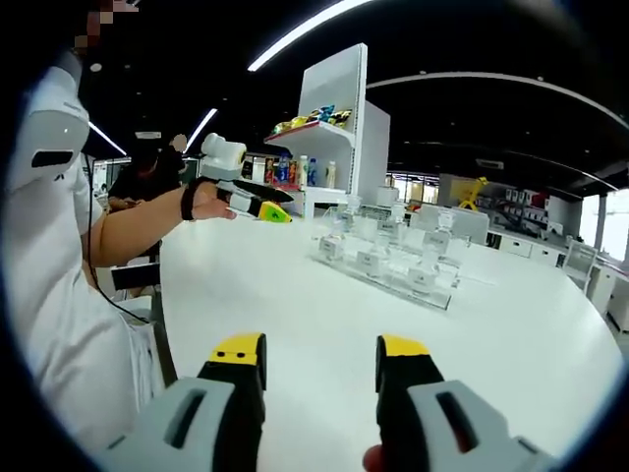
Question: Give me the depth of the rack at (432, 291).
Answer: 12.1 in

Question: Check: the spot at (347, 171) nearer than 20 in to camera? Yes or no?
Answer: No

Question: Give me the range from the camera to the spot at (276, 268).
Answer: 16.3 in

Question: From where the camera sits, does the spot at (245, 346) lie nearer than the spot at (391, 238)? Yes or no?
Answer: Yes

Question: Order the spot at (328, 82) and the spot at (475, 206) by distance to the camera: which is closest?
Answer: The spot at (328, 82)

Question: Checking: how far is the spot at (430, 392) from my camera right now?
Answer: 1.9 in

